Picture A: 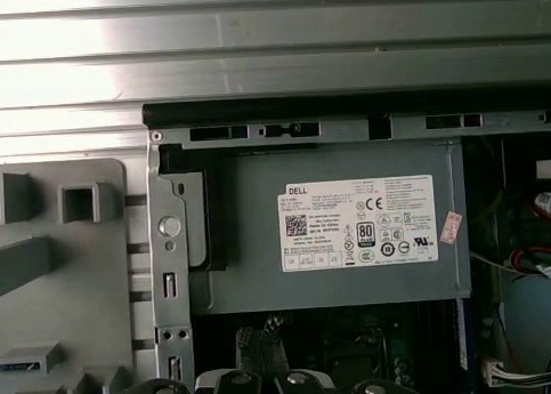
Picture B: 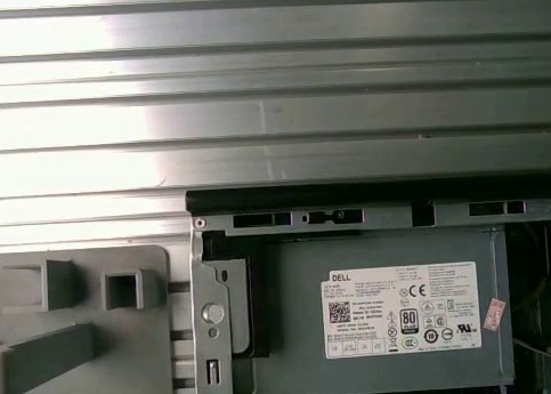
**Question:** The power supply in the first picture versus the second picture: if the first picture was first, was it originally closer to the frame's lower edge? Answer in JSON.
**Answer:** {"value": "no"}

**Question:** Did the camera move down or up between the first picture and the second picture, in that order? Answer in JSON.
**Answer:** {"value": "up"}

